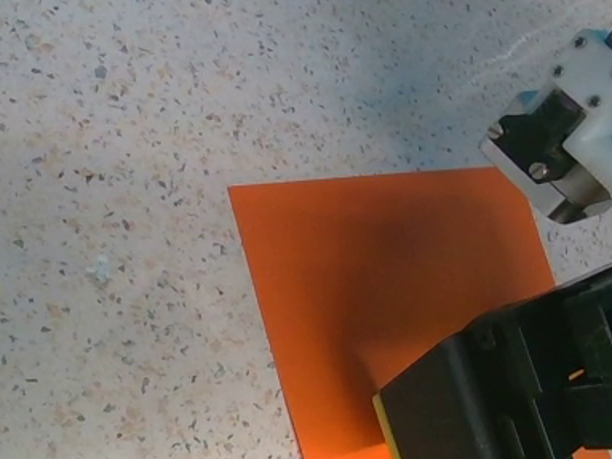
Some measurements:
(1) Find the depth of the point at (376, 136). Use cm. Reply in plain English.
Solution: The estimated depth of the point at (376, 136) from the camera is 28.9 cm.
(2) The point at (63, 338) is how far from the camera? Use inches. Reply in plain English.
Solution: The point at (63, 338) is at a depth of 6.8 in.
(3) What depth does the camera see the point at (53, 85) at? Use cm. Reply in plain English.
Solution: In this image, the depth of the point at (53, 85) is roughly 19.8 cm.
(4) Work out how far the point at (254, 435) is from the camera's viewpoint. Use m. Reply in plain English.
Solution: The point at (254, 435) sits 0.203 m from the camera.
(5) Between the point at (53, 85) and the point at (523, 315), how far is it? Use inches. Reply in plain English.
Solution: The estimated distance from the point at (53, 85) to the point at (523, 315) is 6.3 in.
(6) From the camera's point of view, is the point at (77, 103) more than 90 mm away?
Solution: Yes
